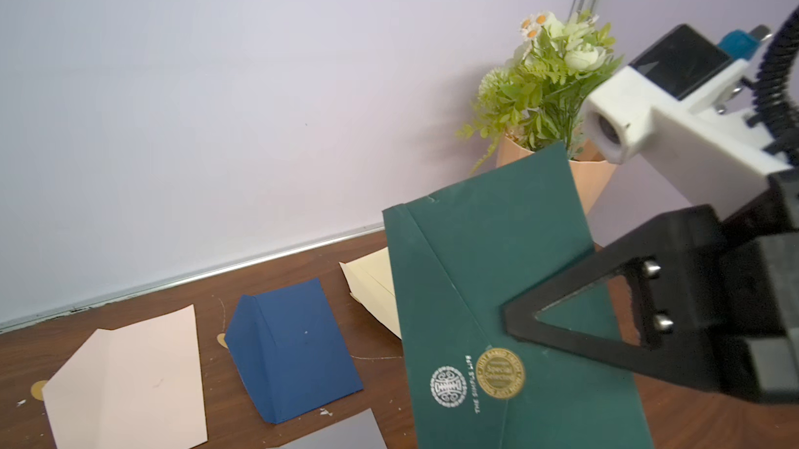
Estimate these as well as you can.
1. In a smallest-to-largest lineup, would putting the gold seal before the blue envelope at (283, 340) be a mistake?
No
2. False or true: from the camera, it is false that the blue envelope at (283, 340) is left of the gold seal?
False
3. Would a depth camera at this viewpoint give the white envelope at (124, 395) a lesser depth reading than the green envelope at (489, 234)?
No
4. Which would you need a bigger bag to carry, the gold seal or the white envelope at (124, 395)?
The white envelope
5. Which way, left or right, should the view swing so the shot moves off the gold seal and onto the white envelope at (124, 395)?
Left
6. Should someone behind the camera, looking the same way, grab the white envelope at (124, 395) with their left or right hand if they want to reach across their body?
Right
